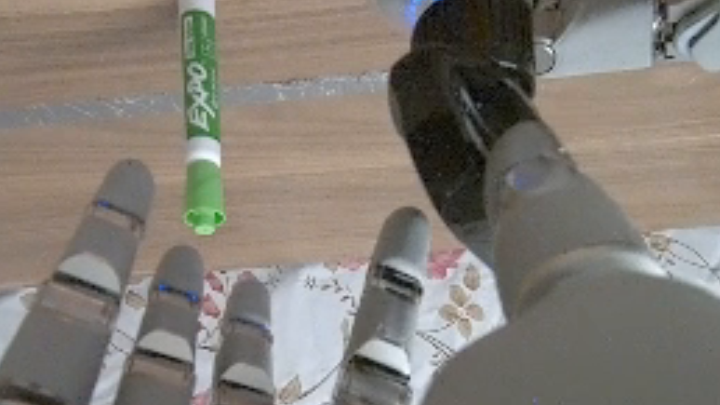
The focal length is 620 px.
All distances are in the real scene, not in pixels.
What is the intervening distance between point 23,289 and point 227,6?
411 millimetres

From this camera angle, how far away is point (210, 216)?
275 mm

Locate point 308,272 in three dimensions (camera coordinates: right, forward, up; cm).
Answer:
(-5.5, 63.8, -7.0)

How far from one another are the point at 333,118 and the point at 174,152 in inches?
4.45

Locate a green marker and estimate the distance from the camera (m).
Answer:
[199,110], 0.289 m

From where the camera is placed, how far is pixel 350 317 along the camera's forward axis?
2.052ft

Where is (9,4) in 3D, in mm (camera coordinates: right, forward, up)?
(-173, 316, 87)

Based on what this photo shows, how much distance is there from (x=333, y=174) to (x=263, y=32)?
151 mm

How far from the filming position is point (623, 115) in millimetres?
485

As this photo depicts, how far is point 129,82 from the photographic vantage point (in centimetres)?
37.4

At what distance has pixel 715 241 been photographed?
0.69m

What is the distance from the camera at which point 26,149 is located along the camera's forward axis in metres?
0.41

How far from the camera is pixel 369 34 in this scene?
375 millimetres

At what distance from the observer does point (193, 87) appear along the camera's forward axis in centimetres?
29.4

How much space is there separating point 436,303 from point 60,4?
434 millimetres
